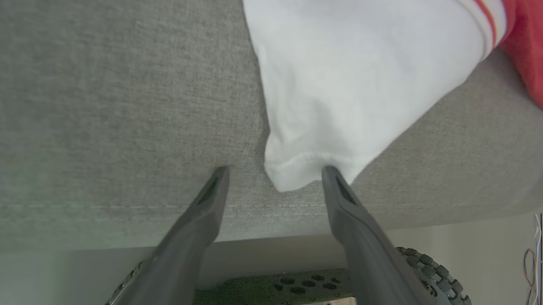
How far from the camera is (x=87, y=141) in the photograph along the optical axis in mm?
76

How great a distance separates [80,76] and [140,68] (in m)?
0.02

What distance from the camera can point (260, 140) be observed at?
3.90 inches

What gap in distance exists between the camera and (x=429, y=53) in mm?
86

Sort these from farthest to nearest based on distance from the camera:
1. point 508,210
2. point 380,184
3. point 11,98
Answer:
1. point 508,210
2. point 380,184
3. point 11,98

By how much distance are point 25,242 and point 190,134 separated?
0.263 ft

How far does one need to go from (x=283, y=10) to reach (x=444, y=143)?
12.9 centimetres

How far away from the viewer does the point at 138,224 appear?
0.324 ft

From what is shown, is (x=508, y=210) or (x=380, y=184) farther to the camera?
(x=508, y=210)

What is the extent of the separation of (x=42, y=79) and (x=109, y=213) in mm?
52

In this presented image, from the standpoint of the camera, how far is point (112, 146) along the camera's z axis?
0.261 ft

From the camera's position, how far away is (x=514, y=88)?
0.512 ft

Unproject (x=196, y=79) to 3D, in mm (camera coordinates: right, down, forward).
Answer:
(-26, -26, 81)

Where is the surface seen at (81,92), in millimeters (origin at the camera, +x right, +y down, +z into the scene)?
(-59, -19, 71)

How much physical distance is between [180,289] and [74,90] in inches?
2.63

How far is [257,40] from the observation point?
8.3 centimetres

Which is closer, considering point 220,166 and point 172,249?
point 172,249

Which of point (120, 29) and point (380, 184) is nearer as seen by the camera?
point (120, 29)

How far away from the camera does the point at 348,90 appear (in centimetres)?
8.8

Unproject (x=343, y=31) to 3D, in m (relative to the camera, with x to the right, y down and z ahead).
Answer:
(0.025, -0.043, 0.081)

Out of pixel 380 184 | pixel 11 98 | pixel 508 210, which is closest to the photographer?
pixel 11 98

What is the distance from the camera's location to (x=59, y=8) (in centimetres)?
6.2

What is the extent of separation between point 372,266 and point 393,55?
0.237 feet
